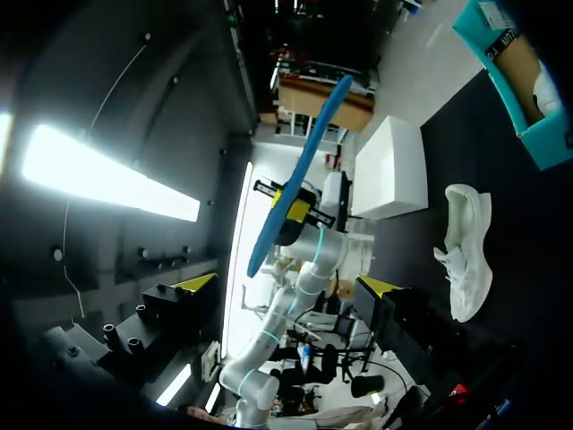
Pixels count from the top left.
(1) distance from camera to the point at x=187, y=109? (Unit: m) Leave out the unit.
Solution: 2.78
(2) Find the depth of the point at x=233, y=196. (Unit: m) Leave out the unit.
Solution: 4.92
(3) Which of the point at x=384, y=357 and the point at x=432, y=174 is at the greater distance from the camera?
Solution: point at x=384, y=357
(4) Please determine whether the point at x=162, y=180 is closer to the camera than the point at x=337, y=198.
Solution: no
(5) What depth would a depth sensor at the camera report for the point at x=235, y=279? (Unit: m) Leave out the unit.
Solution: 4.69
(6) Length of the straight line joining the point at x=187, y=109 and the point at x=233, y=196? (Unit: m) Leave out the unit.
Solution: 2.63
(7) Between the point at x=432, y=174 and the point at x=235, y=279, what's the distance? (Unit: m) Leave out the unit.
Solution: 5.01
